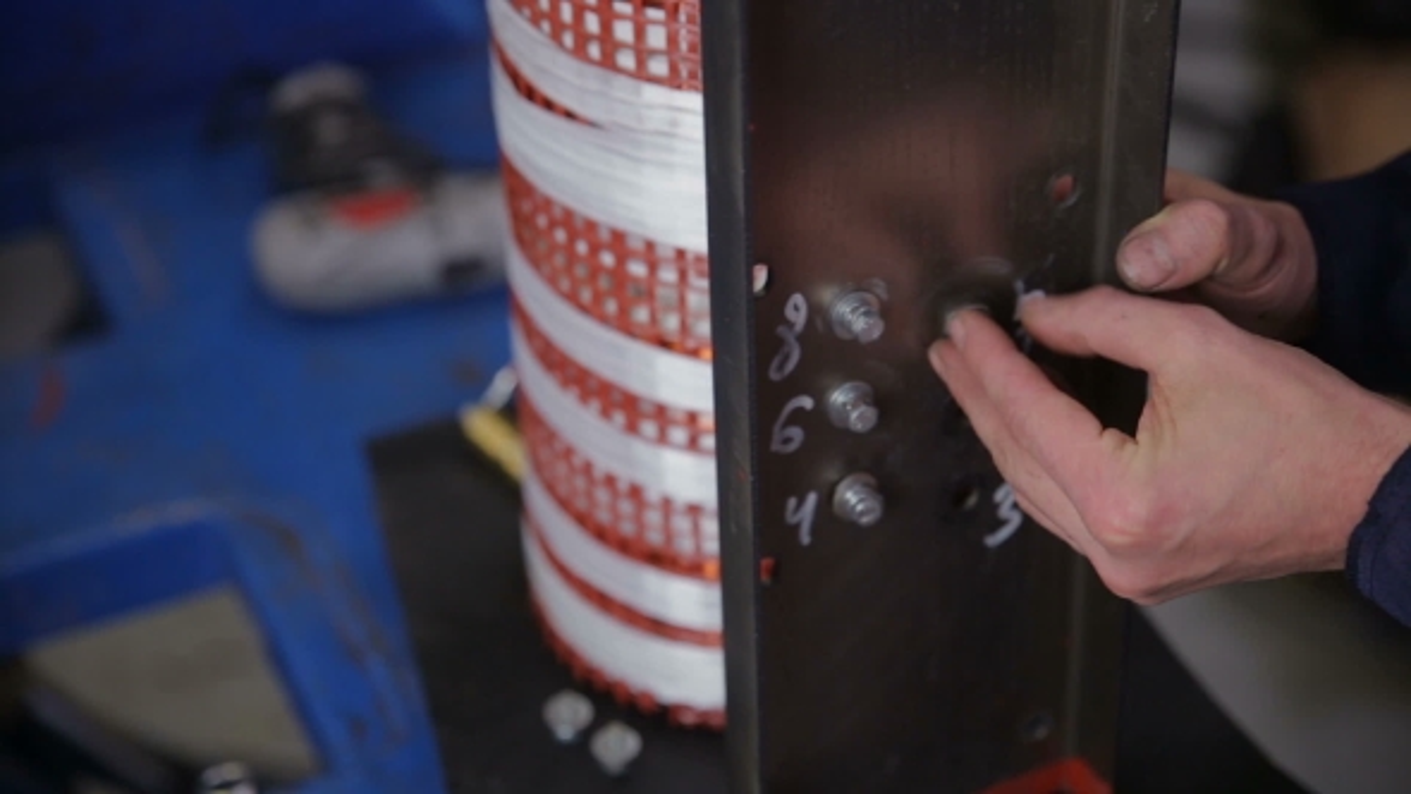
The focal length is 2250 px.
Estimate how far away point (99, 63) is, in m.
1.681
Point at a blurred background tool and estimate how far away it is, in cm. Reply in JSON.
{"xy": [367, 206], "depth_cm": 151.6}
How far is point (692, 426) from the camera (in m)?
0.962
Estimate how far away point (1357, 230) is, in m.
1.028
